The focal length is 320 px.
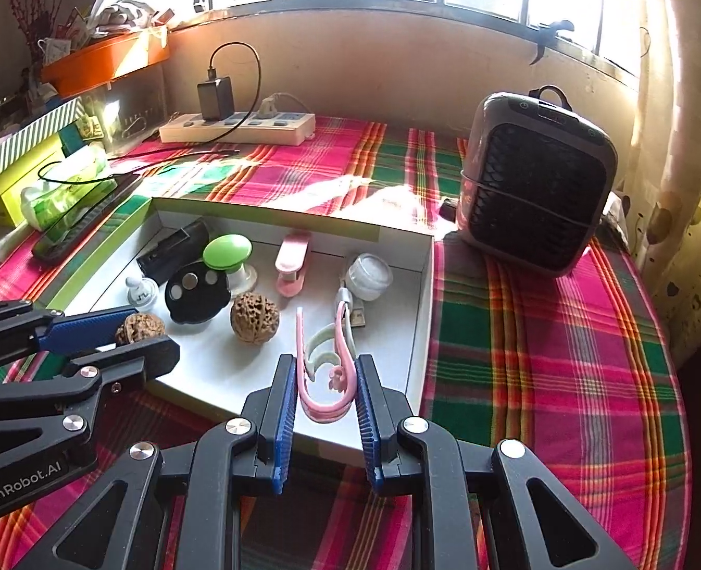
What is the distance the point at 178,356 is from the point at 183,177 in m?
0.286

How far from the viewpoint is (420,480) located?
2.58 inches

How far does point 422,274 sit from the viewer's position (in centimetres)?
22.8

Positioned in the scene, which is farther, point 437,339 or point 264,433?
point 437,339

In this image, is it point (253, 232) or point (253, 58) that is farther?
point (253, 58)

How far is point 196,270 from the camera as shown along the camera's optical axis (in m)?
0.193

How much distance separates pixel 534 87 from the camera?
1.243ft

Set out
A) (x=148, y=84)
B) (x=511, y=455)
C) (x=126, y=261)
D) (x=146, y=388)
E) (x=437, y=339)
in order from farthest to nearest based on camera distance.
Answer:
(x=148, y=84)
(x=126, y=261)
(x=437, y=339)
(x=146, y=388)
(x=511, y=455)

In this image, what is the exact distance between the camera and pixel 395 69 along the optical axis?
43.1 centimetres

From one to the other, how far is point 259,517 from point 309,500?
0.026m

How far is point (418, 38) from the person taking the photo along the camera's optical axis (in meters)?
0.384

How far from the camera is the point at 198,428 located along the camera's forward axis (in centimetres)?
14.7

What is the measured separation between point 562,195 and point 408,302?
0.451 ft

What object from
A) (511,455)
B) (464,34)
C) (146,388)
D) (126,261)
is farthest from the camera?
(464,34)

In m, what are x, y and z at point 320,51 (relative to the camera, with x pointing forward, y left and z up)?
(0.432, 0.042, 0.392)

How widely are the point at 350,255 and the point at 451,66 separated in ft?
1.305

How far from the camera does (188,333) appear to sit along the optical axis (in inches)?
7.33

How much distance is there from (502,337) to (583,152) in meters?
0.140

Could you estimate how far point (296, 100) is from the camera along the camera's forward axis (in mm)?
448

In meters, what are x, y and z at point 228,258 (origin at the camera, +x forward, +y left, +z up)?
(0.192, 0.077, 0.017)

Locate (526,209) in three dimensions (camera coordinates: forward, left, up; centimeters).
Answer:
(20.4, -12.9, 5.4)

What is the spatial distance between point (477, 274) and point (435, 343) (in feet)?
0.254
